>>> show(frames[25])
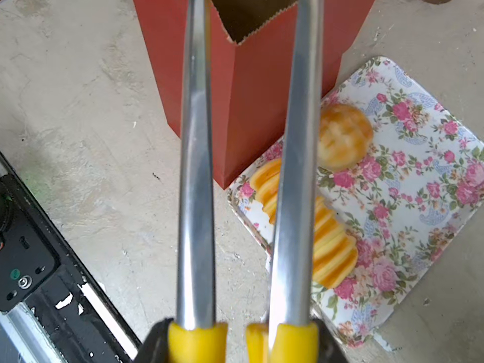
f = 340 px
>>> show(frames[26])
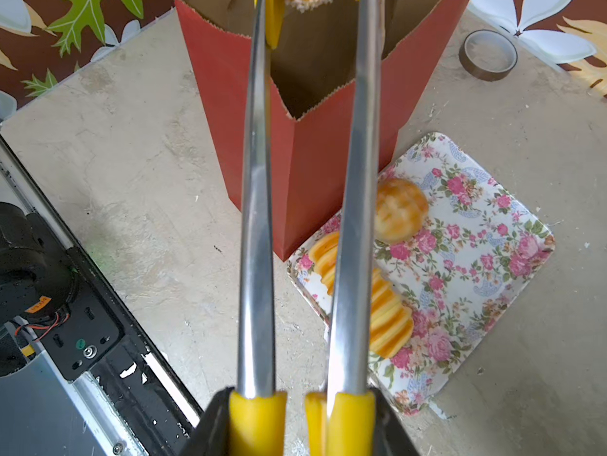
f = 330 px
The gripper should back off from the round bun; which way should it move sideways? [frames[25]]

left

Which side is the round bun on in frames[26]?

right

